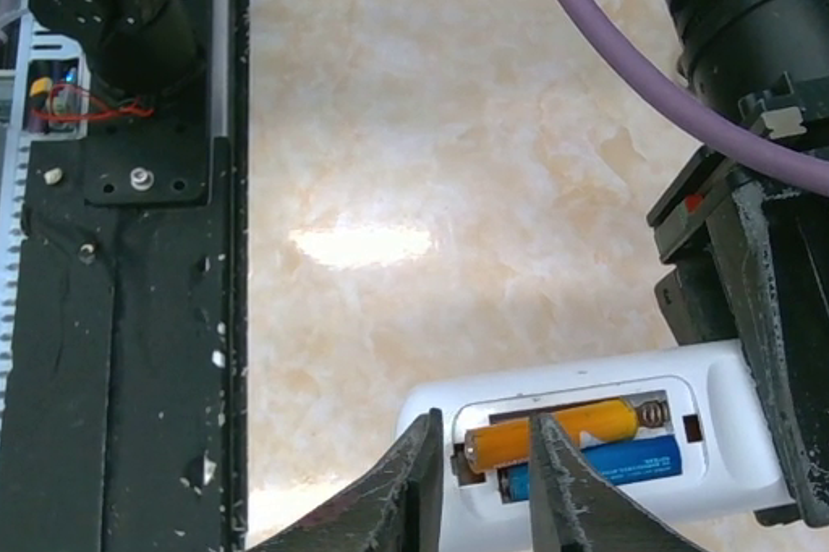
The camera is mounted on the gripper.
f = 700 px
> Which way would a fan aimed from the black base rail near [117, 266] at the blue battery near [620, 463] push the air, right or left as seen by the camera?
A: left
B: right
B
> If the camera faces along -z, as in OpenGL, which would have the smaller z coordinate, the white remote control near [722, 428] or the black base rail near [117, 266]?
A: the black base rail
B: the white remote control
A
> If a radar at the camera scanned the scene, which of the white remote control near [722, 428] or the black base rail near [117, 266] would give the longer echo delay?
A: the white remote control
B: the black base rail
B
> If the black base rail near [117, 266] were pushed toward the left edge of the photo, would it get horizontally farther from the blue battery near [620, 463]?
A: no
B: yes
B
